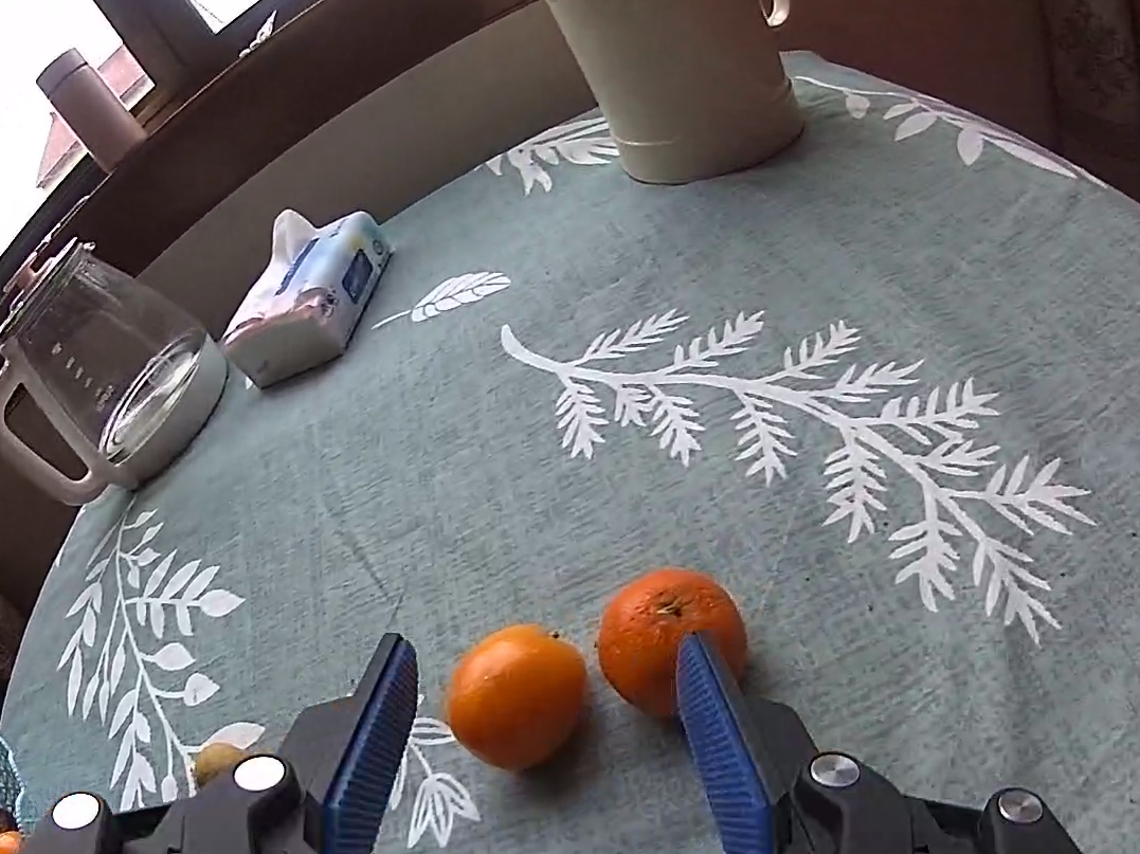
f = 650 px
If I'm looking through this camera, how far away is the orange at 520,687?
167 mm
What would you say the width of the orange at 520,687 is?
37 mm
